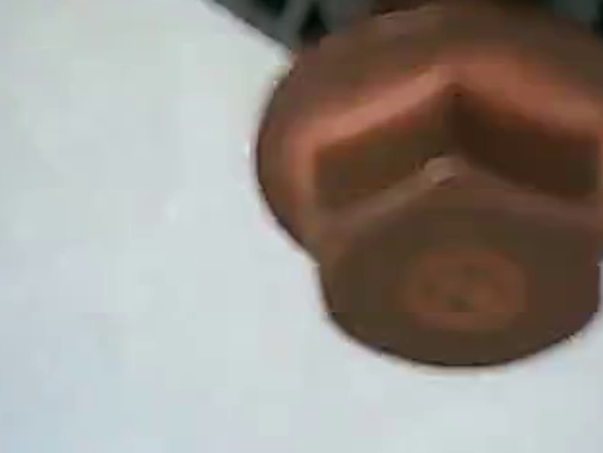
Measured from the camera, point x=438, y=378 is 23.0 cm away.
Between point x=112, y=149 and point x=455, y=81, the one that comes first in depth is point x=455, y=81.
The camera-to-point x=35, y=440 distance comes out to 22.7 cm.
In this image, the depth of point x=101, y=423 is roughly 22.8 cm.
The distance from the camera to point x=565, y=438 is 22.8 cm.
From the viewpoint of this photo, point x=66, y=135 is 23.2 cm away.
